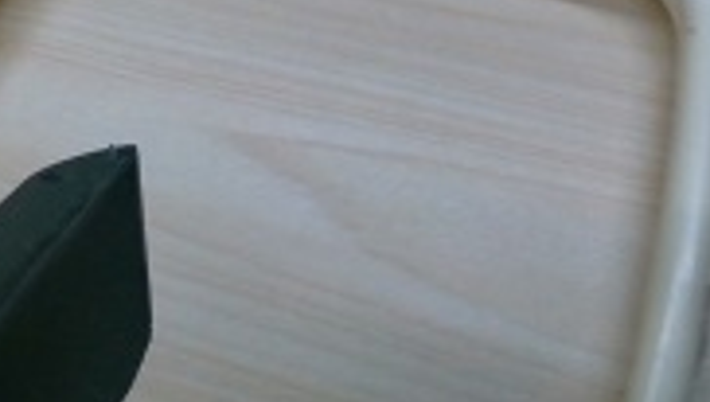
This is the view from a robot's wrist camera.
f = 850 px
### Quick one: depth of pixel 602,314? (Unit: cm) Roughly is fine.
15

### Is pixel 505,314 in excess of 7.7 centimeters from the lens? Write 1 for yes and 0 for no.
1

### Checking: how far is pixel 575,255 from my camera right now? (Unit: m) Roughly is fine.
0.16

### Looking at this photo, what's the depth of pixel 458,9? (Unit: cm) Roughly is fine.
18

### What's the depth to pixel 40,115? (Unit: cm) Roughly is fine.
18

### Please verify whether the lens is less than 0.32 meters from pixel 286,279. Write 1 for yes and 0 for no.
1

